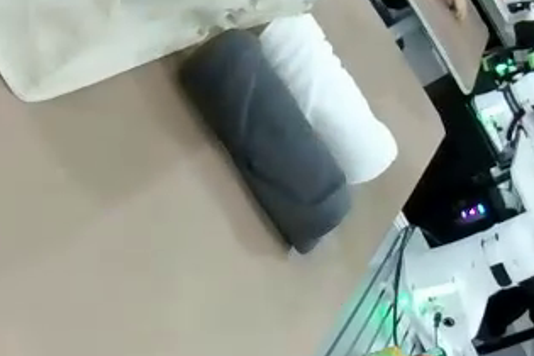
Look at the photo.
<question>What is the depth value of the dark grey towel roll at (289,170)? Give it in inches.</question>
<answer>About 21.9 inches.</answer>
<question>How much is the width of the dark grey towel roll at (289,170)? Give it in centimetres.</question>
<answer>I'd say 8.0 centimetres.</answer>
